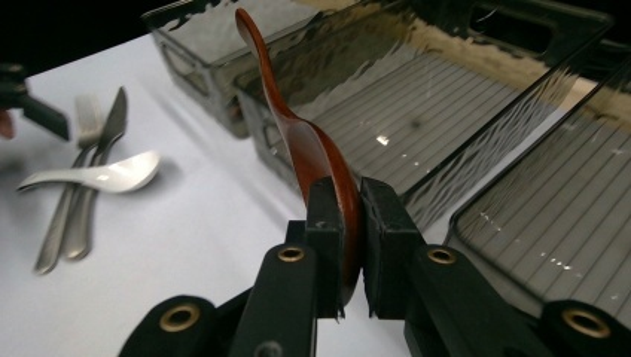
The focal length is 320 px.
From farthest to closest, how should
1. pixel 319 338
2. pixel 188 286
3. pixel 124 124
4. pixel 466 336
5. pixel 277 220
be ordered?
pixel 124 124 > pixel 277 220 > pixel 188 286 > pixel 319 338 > pixel 466 336

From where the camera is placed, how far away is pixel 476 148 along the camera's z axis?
188 millimetres

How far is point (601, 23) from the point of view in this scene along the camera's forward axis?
0.258 metres

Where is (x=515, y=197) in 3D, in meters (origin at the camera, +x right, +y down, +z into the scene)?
(0.147, 0.014, 0.236)

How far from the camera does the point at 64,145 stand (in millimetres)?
322

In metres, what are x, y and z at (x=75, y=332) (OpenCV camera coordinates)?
(-0.150, 0.096, 0.201)

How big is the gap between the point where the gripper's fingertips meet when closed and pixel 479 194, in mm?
74

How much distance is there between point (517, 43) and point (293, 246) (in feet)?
1.137

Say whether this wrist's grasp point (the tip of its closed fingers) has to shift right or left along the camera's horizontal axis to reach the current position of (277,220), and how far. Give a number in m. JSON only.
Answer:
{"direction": "left", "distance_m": 0.037}

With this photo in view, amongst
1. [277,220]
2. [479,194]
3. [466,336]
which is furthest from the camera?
[277,220]

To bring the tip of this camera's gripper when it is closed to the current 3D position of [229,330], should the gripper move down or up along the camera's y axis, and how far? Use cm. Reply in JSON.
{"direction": "down", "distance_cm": 2.1}

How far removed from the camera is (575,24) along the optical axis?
0.271 m

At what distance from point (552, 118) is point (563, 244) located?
13.5 centimetres

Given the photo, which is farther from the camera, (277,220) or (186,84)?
(186,84)

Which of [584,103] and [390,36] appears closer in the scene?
[584,103]

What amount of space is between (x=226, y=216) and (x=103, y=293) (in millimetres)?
95

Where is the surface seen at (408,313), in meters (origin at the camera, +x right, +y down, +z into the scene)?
(0.021, 0.030, 0.071)

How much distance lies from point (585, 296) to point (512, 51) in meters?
0.237

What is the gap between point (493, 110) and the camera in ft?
0.993

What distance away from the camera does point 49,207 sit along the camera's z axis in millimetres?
271

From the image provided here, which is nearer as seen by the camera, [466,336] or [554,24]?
[466,336]

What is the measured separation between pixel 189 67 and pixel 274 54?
0.087 m

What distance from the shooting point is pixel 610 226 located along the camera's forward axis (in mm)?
215

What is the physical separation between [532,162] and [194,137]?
0.913ft

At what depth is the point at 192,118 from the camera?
335 millimetres

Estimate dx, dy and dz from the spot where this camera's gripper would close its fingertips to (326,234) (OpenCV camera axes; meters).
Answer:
(-0.006, 0.006, -0.041)

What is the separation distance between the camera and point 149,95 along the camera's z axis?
36.9 centimetres
